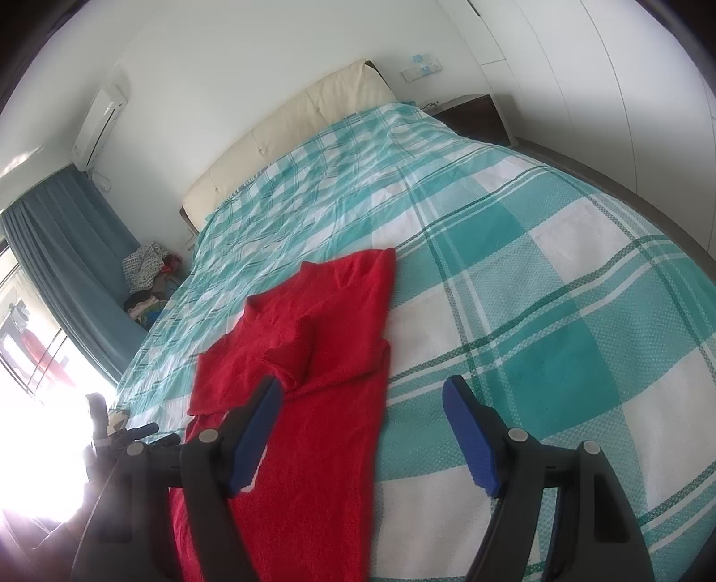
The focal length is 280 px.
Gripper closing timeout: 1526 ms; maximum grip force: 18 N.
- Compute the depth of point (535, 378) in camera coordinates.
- Somewhere near 15.3cm.
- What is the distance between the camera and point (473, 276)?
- About 25.3cm.
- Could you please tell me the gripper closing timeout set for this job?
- The gripper closing timeout is set to 1526 ms.
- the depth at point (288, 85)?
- It's about 126.8cm away.
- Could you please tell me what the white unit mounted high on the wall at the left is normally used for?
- It is an air conditioner, normally used to cool or heat the air in a room.
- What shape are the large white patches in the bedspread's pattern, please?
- Roughly square
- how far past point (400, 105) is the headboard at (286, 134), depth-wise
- 22.1cm farther.
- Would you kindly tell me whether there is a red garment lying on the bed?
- Yes, a red garment is lying on the bed.
